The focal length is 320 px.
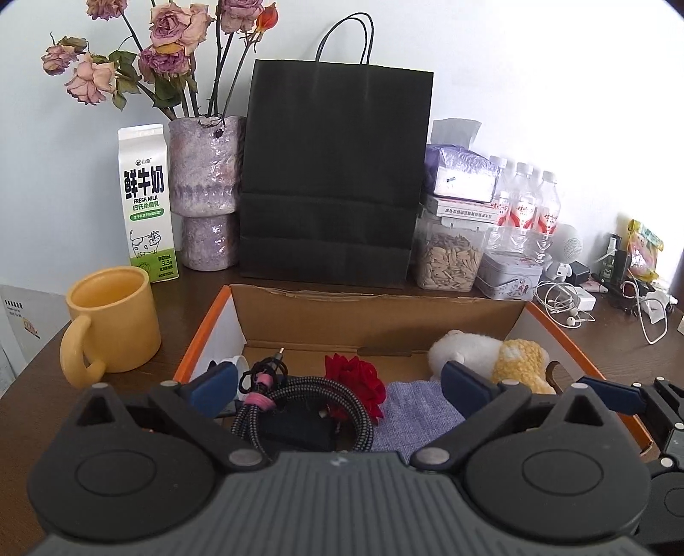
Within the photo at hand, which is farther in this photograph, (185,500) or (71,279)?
(71,279)

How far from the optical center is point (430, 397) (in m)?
0.246

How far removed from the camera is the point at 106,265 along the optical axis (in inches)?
22.67

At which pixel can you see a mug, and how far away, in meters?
(113, 317), 0.230 meters

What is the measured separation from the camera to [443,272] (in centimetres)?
47.3

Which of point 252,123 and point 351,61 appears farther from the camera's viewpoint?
point 351,61

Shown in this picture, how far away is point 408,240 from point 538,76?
0.441 metres

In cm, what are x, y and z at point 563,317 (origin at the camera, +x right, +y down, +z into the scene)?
(37.1, 5.3, 43.4)

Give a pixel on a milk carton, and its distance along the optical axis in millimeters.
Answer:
(148, 201), 371 millimeters

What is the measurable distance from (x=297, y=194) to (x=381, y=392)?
0.996 feet

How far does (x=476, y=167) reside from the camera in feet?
1.281

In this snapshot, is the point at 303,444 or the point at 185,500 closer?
the point at 185,500

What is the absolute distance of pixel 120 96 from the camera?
297 mm

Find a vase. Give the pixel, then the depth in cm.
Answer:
(205, 171), 39.6 cm

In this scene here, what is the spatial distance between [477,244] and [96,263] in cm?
77.9

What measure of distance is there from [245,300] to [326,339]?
0.297 ft

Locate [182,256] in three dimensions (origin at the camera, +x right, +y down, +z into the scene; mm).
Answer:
(-256, -47, 476)

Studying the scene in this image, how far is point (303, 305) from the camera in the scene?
0.992 ft

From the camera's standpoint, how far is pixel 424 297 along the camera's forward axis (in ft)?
1.004

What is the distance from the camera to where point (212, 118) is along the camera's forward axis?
36.6 centimetres

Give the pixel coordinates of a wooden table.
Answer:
[26, 385]
